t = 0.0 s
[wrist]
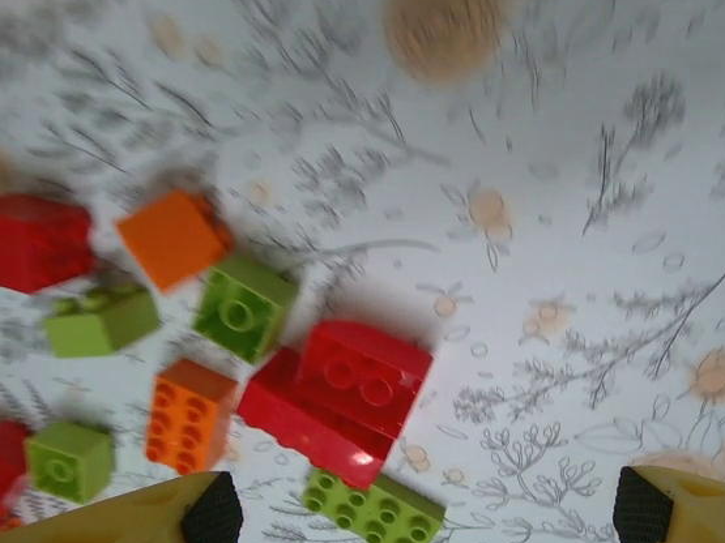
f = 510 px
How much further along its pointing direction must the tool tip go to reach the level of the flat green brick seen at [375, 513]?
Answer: 102mm.
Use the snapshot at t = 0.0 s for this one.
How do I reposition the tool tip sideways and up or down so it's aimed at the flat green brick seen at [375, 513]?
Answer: Left by 22mm, down by 119mm.
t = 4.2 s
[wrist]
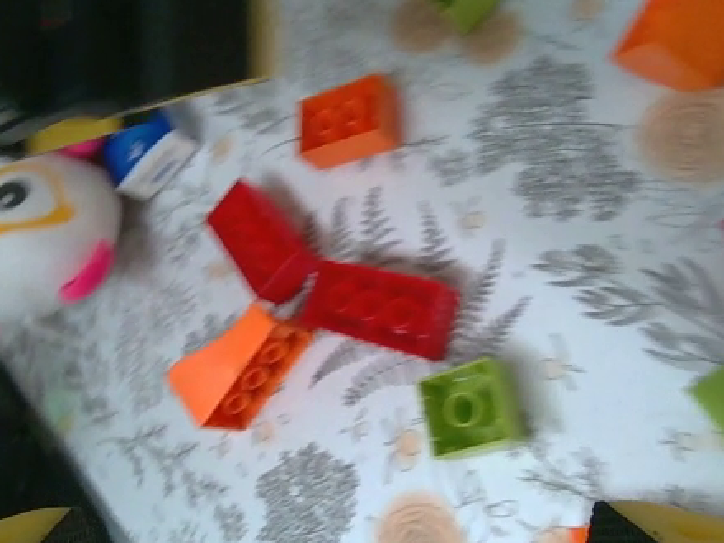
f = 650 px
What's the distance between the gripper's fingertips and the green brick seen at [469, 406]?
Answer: 159mm.
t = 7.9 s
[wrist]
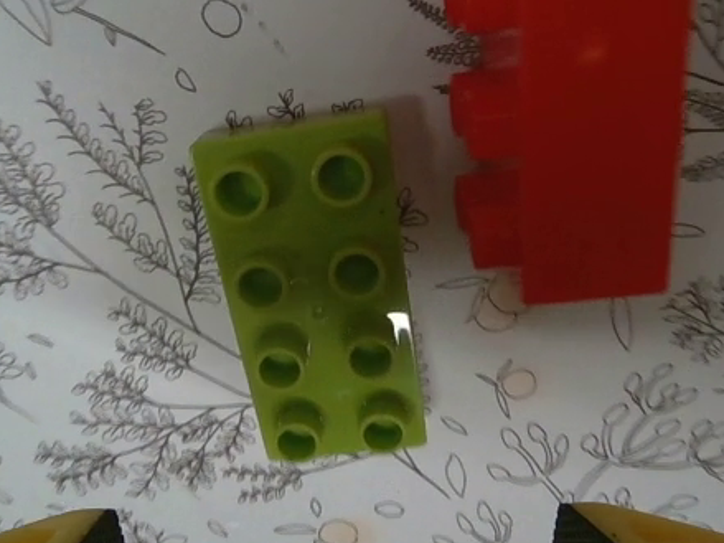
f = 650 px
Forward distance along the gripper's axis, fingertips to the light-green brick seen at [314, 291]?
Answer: 29mm.
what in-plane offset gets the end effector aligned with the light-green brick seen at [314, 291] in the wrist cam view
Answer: Left by 4mm, up by 25mm.
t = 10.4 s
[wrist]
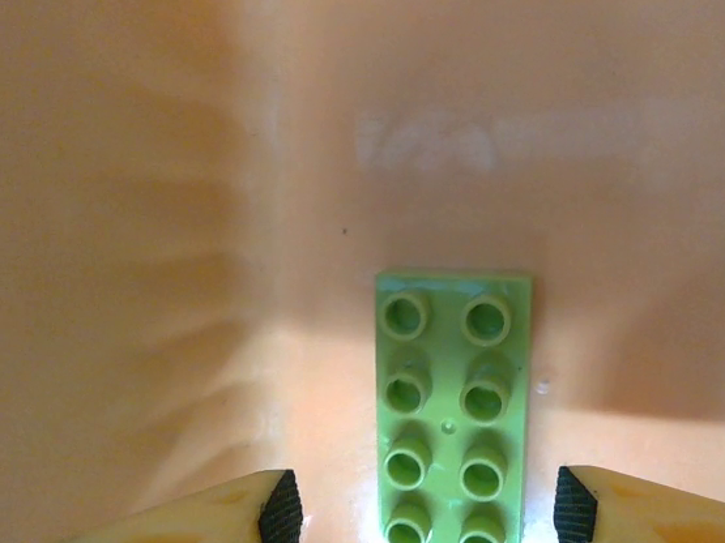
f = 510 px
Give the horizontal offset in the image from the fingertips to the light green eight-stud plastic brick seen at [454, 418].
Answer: Right by 6mm.
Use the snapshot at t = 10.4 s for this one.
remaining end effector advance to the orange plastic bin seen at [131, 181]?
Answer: 20mm.
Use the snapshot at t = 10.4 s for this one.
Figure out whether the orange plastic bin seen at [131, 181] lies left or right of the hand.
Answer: Left.
